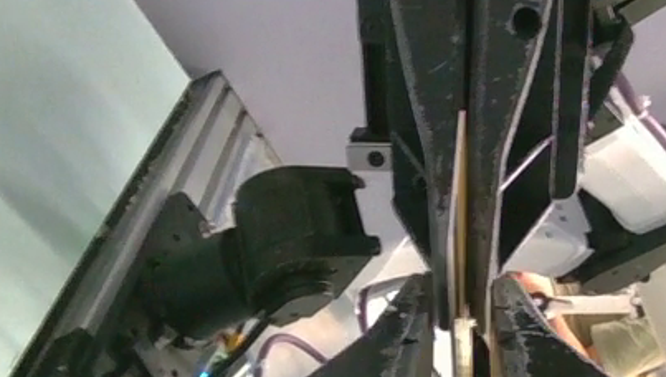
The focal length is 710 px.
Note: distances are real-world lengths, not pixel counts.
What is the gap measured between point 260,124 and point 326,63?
0.331 ft

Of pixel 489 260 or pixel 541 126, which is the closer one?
pixel 489 260

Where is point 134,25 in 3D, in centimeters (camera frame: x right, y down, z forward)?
(-16.3, -13.8, 64.8)

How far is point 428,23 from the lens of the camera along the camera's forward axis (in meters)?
0.188

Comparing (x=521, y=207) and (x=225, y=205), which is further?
(x=225, y=205)

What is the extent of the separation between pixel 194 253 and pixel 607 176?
27.2cm

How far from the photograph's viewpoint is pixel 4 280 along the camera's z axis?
0.406m

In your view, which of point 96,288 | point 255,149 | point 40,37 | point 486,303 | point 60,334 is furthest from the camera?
point 255,149

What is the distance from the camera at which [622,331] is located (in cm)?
145.9

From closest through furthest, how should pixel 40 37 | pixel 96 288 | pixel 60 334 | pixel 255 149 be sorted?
pixel 60 334 → pixel 96 288 → pixel 40 37 → pixel 255 149

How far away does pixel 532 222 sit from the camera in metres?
0.208

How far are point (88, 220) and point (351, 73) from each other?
337 millimetres

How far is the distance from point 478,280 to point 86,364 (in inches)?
12.30

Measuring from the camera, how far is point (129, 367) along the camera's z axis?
44.2 centimetres

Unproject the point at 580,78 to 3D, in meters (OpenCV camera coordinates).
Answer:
(0.078, -0.035, 0.214)

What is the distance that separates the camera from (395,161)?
0.755 ft

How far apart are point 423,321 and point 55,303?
1.179 feet

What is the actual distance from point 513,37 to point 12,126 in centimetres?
36.3

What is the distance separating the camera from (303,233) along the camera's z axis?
1.407 feet

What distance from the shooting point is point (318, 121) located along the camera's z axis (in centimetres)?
77.4

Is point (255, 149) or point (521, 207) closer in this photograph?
point (521, 207)

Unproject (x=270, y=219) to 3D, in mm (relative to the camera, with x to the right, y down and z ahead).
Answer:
(-35, 18, 439)

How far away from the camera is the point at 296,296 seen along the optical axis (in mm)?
434
